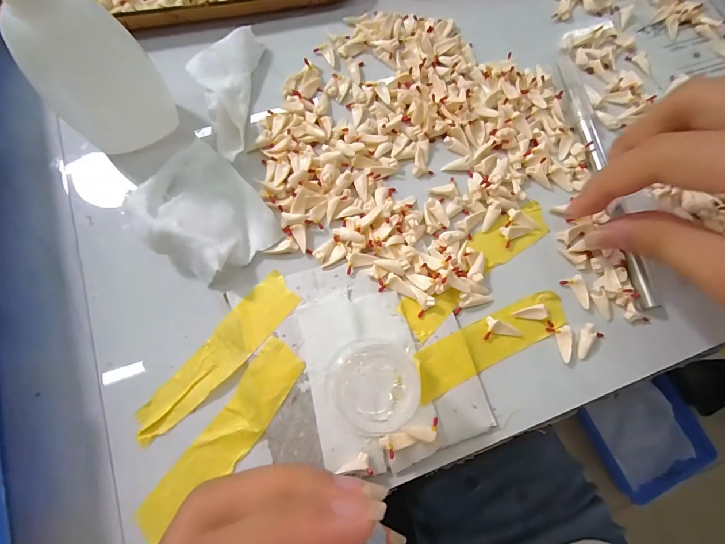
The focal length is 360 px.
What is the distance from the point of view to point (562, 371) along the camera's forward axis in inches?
6.34

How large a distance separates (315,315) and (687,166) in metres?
0.145

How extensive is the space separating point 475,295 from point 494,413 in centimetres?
5.2

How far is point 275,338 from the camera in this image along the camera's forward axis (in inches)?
6.07

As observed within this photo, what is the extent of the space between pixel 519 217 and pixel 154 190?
174mm

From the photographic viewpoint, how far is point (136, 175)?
0.584 feet

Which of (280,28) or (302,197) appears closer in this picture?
(302,197)

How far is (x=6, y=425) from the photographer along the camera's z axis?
12.3 centimetres

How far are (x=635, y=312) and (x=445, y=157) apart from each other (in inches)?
4.61

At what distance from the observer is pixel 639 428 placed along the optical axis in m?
0.843

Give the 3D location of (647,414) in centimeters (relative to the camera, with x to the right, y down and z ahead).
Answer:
(68.5, 34.2, 85.8)

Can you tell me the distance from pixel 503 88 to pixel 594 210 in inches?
3.56

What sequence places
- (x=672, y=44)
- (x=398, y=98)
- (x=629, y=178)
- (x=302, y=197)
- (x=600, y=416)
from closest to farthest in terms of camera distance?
(x=629, y=178) < (x=302, y=197) < (x=398, y=98) < (x=672, y=44) < (x=600, y=416)

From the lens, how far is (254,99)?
0.643 feet

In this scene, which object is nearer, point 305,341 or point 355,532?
point 355,532

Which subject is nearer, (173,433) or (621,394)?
(173,433)

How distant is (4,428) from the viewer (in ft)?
0.403

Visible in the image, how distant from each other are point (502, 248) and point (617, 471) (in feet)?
2.989

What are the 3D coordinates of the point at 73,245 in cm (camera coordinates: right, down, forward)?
(-13.5, -1.2, 16.7)

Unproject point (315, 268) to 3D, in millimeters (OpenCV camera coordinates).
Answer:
(-22, -2, 168)

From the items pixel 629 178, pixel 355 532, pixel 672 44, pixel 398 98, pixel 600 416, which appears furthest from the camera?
pixel 600 416

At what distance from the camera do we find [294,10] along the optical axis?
0.213 meters

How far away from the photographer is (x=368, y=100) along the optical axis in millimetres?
196
